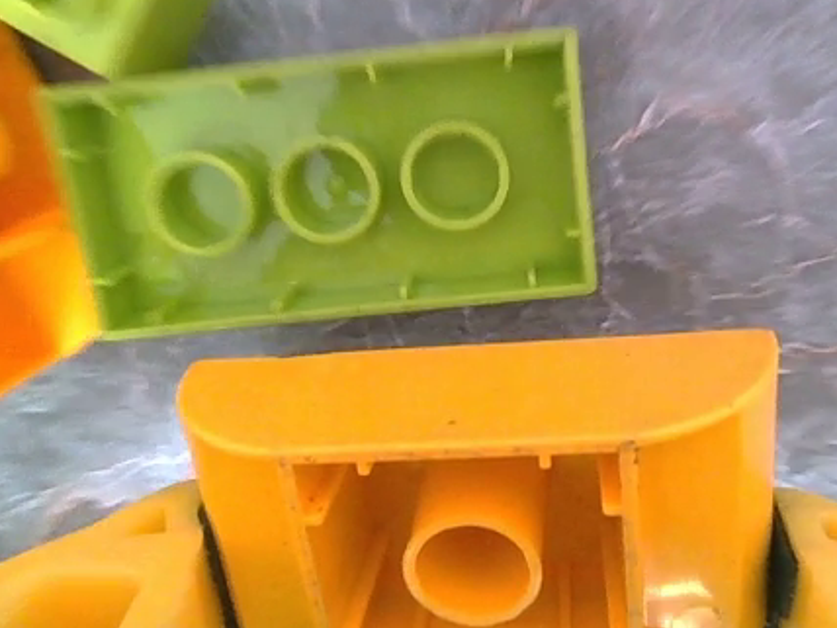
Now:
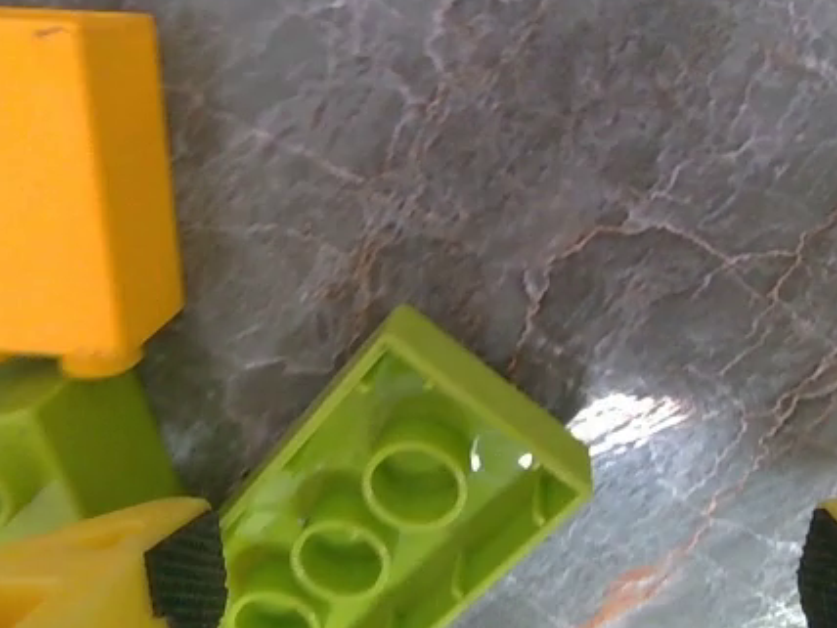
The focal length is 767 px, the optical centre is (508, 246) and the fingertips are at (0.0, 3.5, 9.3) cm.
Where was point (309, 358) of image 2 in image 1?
[426, 20]
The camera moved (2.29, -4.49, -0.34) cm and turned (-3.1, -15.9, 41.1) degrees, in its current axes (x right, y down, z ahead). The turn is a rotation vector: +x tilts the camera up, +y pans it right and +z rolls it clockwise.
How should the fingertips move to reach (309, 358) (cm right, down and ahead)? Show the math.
Same point in image 1: (426, 20)
Lens distortion: small
With the camera's turn undone = (426, 20) rotated by (3.1, 15.9, -41.1) degrees = (479, 19)
Shift in y = 19 - 358 = -339 px
Pixels from centre = 19 - 246 = -227 px
Depth = (focal length × move down - pixels from centre × move ahead) / shift = (767 × (-4.49) - (-227) × (-0.34)) / (-339) = (-3443.83 - 77.18) / (-339) = -3521.01 / (-339) = 10.4 cm
Right of the camera = (x - centre x) × depth / focal length = (309 - 508) × 10.4 / 767 = -2.7 cm
Down from the camera = (y - centre y) × depth / focal length = (358 - 246) × 10.4 / 767 = 1.5 cm
Offset = (right, down, depth) - fingertips = (-2.7, 1.5, 10.4) - (0.0, 3.5, 9.3) = (-2.7, -2.0, 1.1) cm
Between the fingers? no
